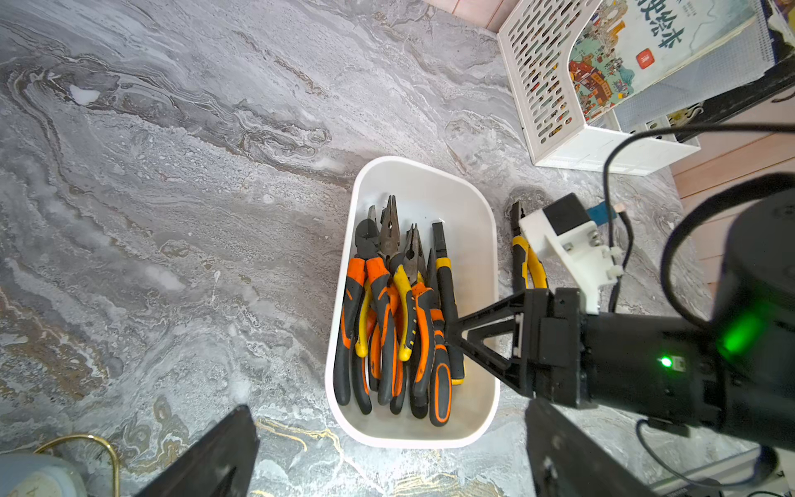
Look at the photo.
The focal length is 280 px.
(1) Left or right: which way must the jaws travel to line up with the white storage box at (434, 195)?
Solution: right
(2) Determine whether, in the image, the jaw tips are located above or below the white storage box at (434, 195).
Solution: below
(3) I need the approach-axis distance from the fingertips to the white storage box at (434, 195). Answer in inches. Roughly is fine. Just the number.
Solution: 10
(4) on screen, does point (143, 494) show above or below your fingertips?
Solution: below
